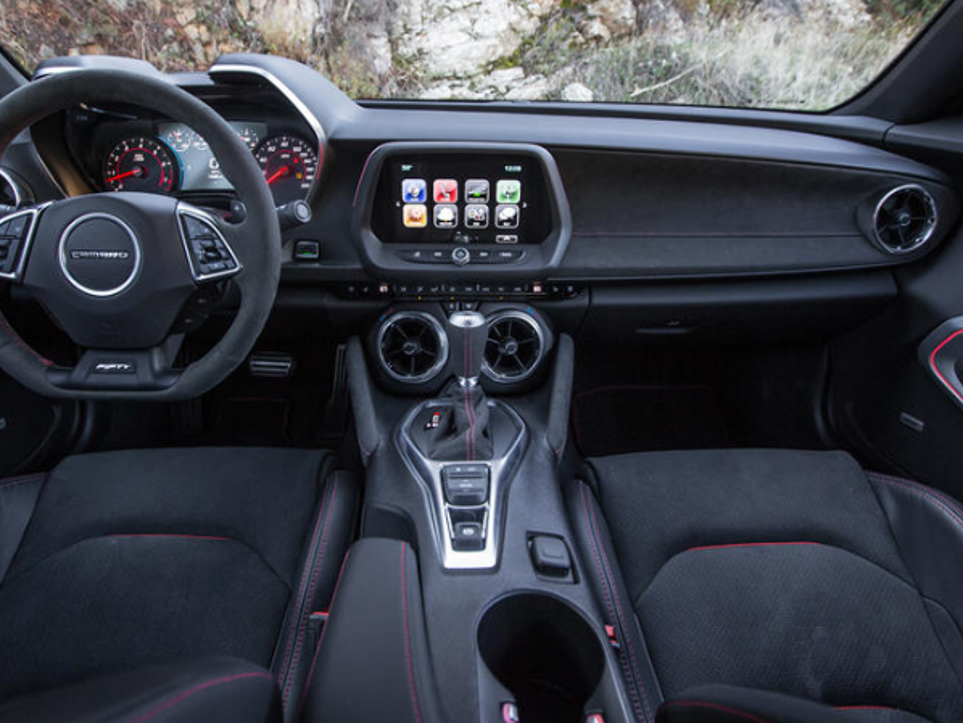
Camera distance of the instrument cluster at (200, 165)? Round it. 97 centimeters.
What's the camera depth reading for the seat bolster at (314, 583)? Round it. 76 centimeters.
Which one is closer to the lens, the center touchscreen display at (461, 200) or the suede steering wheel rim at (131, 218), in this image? The suede steering wheel rim.
